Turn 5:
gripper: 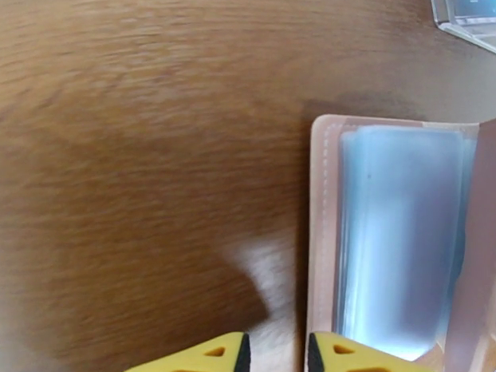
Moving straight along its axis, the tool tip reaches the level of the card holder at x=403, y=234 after 2.5 cm.
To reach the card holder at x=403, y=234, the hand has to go right.
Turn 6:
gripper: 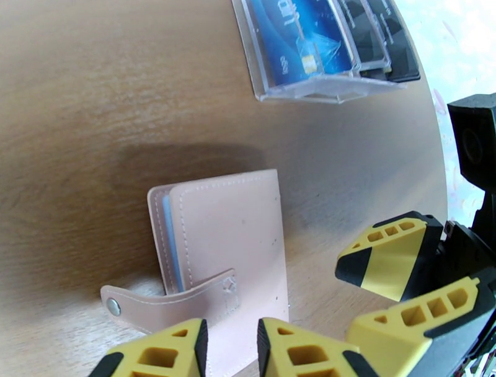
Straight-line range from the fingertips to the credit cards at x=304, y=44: 15.5 cm.
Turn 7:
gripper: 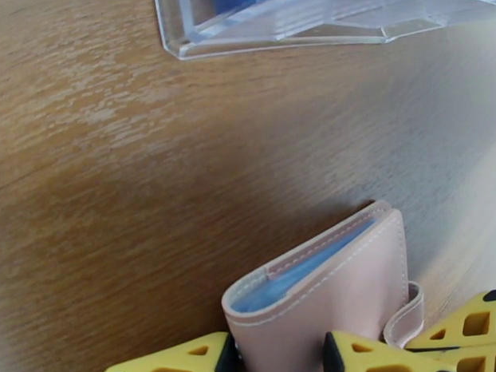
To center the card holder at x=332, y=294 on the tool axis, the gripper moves 1.1 cm to the right and 1.5 cm up.
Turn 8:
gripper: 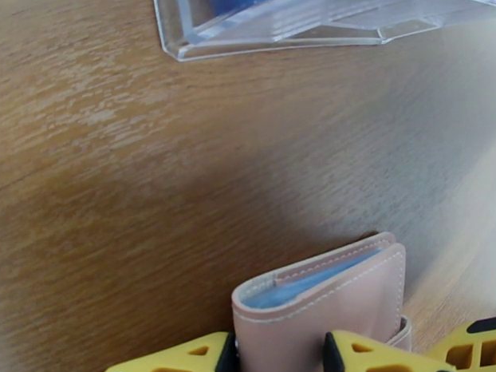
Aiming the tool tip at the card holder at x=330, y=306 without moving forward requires 1.0 cm to the right and 1.1 cm up.
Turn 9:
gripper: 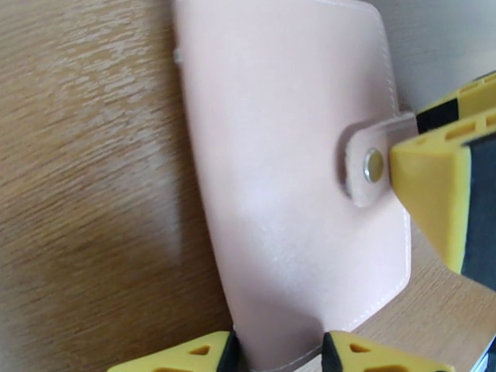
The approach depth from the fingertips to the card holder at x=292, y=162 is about 1.8 cm.
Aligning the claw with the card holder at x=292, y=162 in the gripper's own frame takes 0.0 cm to the left and 4.8 cm up.
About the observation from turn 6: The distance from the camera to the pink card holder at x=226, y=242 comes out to 12.6 cm.
